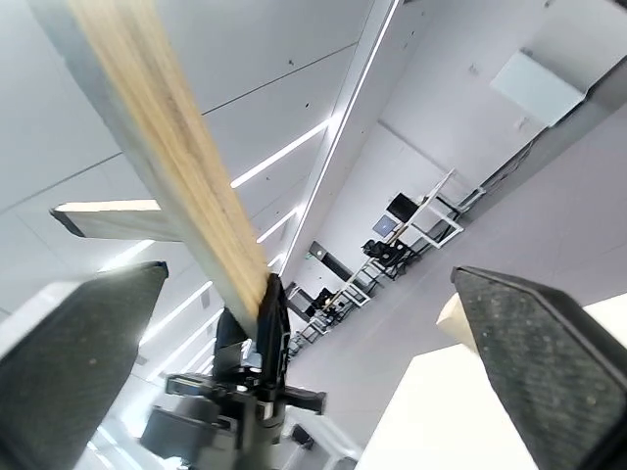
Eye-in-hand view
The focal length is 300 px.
Operator: Is the surface at (91, 391) nearer the camera than the surface at (164, 43), or is it the reverse? Answer in a sentence.
Robot: Weighing the surface at (91, 391) against the surface at (164, 43) for camera distance, the nearer is the surface at (91, 391).
Operator: Is the surface at (560, 353) nearer the camera than the surface at (144, 108), or is it the reverse? Answer in a sentence.
Robot: Weighing the surface at (560, 353) against the surface at (144, 108) for camera distance, the nearer is the surface at (560, 353).
Operator: Let me know the depth of the surface at (526, 369). Give it in millimeters. Answer in a sentence.
Robot: Looking through the camera, the surface at (526, 369) is about 61 millimeters away.
Operator: The surface at (569, 362) is how far from the camera? Give it in millimeters. Answer in a sentence.
Robot: From the lens, the surface at (569, 362) is about 52 millimeters away.
Operator: depth from camera for the surface at (540, 352)
Give it in millimeters. Answer in a sentence.
Robot: Along the camera's viewing axis, the surface at (540, 352) is 58 millimeters out.
Operator: Measure how far the surface at (91, 391) and the surface at (144, 108) are from each other. Give it in millimeters. Answer in a sentence.
Robot: The actual distance between the surface at (91, 391) and the surface at (144, 108) is close to 120 millimeters.
